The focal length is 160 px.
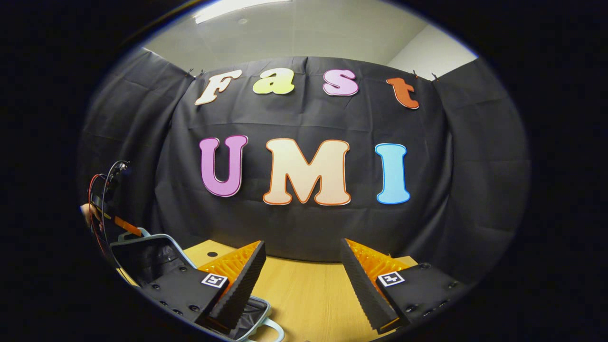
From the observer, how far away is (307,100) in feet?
2.19

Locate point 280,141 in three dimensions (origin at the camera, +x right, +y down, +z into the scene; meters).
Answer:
(-0.104, -0.165, 0.632)

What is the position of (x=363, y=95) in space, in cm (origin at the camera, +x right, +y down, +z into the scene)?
(30.9, -47.5, 65.1)

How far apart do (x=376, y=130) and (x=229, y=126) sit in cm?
71.2

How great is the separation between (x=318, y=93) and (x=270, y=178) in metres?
0.53

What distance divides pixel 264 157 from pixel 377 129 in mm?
544

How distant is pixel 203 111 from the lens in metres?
0.67

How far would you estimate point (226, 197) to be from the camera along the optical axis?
2.040ft

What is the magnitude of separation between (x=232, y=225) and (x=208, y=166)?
0.34m

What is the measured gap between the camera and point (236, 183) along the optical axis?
23.88 inches

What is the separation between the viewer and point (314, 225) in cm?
60.7

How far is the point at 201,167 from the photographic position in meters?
0.64

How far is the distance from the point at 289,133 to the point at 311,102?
224 mm

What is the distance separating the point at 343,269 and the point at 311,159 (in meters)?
0.58

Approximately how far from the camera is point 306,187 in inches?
24.31

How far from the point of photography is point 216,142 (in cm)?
62.9

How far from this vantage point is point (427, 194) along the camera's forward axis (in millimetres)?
574

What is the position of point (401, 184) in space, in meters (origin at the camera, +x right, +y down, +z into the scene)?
(0.442, 0.046, 0.588)
